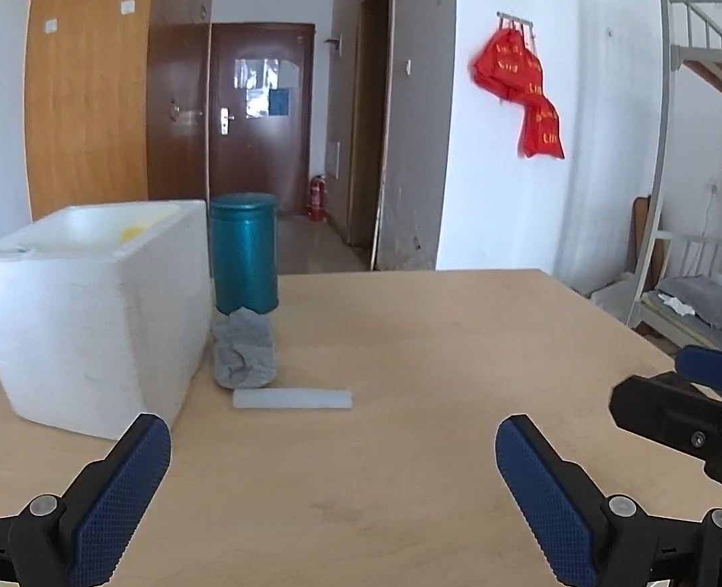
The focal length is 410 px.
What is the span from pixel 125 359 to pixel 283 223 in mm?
3820

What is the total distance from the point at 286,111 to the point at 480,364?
13.059 feet

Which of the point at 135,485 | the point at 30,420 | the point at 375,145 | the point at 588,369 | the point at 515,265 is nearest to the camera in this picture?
the point at 135,485

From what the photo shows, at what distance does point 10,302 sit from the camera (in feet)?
0.75

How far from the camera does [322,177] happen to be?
13.554 ft

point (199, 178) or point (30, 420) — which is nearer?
point (30, 420)

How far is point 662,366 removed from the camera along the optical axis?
1.486 ft

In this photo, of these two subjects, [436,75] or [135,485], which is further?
[436,75]

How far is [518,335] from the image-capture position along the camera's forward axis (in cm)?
51.7

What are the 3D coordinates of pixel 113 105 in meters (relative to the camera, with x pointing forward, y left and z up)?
(1.339, 0.995, 0.780)

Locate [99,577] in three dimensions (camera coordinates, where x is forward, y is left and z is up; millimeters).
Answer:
(55, 51, -57)

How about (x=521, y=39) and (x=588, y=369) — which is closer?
(x=588, y=369)

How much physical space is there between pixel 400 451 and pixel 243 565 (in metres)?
0.16

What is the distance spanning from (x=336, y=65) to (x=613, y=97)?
2521 mm

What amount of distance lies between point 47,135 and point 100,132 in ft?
0.86

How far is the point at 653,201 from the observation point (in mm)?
1324

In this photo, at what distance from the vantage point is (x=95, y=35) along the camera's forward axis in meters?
1.18

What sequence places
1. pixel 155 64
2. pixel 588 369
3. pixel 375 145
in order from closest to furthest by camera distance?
pixel 588 369 → pixel 155 64 → pixel 375 145

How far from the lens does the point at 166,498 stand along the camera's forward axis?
244 millimetres

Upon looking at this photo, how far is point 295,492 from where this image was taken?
0.27 m

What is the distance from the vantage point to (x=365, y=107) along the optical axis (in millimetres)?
2896

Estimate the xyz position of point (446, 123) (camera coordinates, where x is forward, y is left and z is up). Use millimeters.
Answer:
(1693, -384, 747)

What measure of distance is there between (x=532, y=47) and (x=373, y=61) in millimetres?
1485
